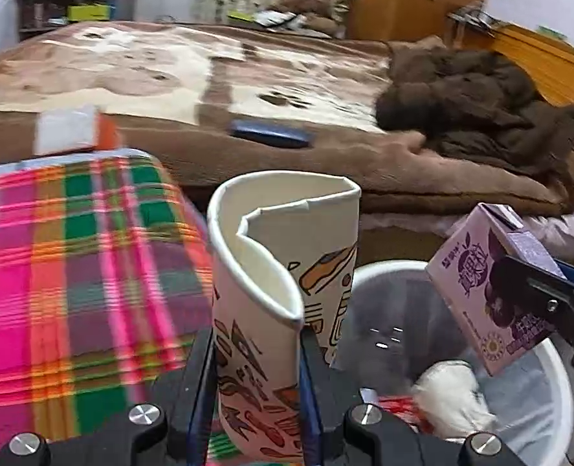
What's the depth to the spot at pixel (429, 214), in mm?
It's roughly 666mm from the lens.

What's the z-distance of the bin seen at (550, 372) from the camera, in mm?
Looks like 283mm.

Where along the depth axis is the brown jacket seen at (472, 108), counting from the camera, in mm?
793mm from the camera.

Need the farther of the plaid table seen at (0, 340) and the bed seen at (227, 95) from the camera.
The bed is more distant.

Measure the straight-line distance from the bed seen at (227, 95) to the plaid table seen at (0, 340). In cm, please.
My estimate is 77.4cm.

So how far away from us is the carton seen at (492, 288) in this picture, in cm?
Depth: 16.8cm.

